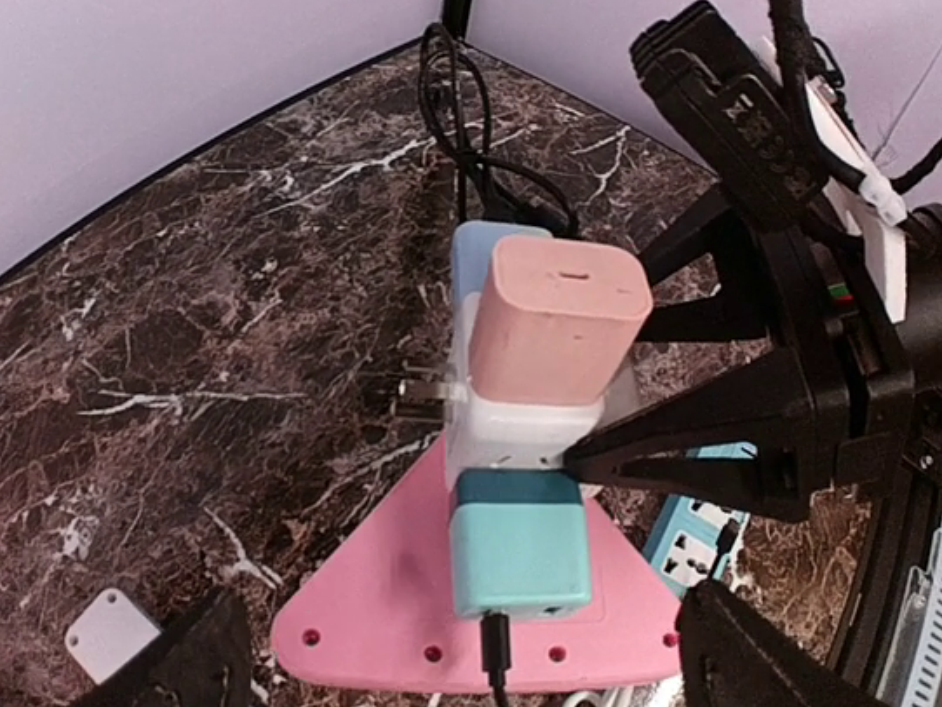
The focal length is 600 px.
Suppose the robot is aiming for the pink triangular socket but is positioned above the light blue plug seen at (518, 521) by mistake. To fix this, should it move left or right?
left
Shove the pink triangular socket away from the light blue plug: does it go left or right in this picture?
left
